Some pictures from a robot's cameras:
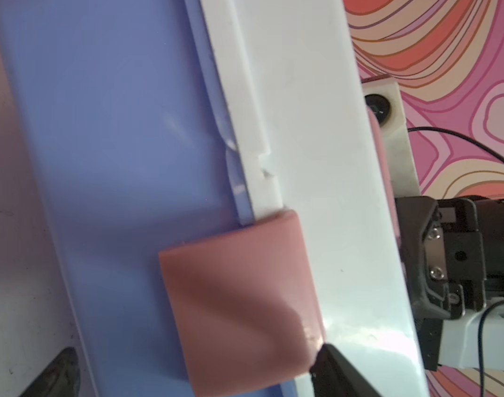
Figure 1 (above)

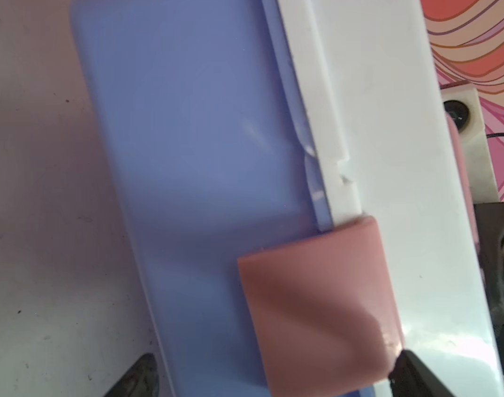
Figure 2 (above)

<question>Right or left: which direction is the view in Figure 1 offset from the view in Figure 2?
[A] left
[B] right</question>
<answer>[B]</answer>
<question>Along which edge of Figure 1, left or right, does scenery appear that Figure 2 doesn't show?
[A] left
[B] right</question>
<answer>[B]</answer>
